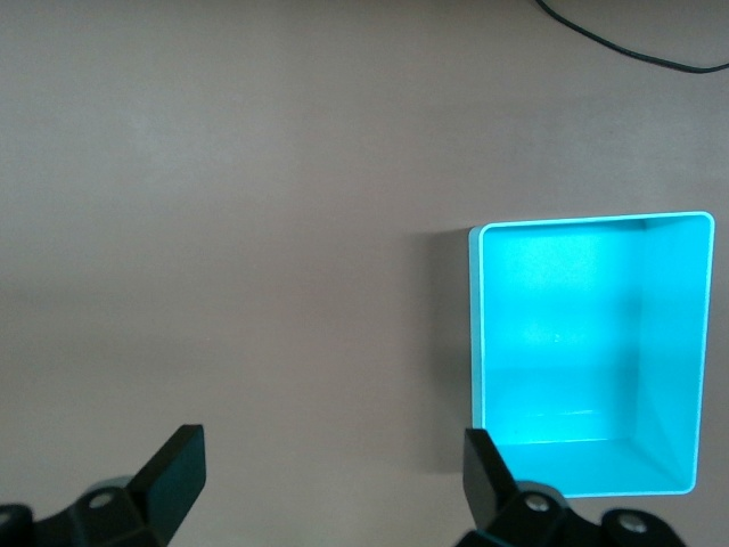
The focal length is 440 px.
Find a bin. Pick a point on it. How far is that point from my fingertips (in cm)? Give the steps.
Where the fingertips would meet: at (338, 435), depth ≈ 16.4 cm
Bin: at (587, 353), depth ≈ 57.1 cm
Ahead = object depth - fingertip depth = 57.1 - 16.4 = 40.7 cm
Right of the fingertips ≈ 29.7 cm
Down from the fingertips ≈ 4.3 cm
Total distance = √(ahead² + right² + down²) = √(40.7² + 29.7² + 4.3²) = 50.6 cm
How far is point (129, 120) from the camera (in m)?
0.532
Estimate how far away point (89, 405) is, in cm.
59.5
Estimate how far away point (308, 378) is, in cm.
58.4
